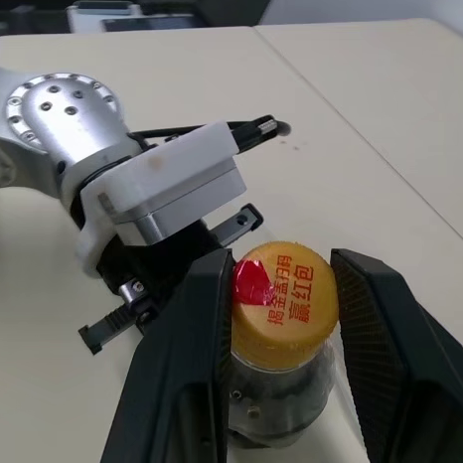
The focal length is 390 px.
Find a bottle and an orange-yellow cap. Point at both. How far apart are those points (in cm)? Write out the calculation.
Bottle: pixel (285, 314), depth: about 8.7 cm
Orange-yellow cap: pixel (277, 336), depth: about 8.5 cm
Offset in the image plane: about 0.5 cm
Depth offset = 8.7 - 8.5 = 0.2 cm
Total distance = sqrt(offset in the image plane^2 + depth offset^2) = sqrt(0.5^2 + 0.2^2) = 0.5 cm
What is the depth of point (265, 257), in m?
0.093
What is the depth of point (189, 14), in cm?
96.5
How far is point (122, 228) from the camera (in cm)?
13.9
